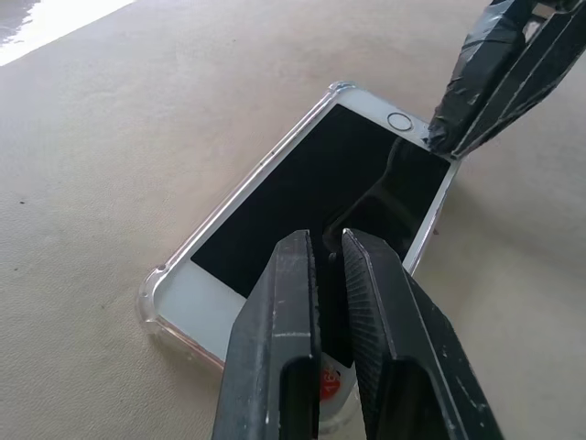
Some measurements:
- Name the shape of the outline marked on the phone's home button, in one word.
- Circle
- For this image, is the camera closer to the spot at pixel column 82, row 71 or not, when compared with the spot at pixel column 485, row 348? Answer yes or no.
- No.
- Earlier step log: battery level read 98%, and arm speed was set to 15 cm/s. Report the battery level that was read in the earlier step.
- The battery level was 98%.
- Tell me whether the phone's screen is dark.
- Yes, the phone's screen is dark.
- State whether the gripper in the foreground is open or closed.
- Slightly open
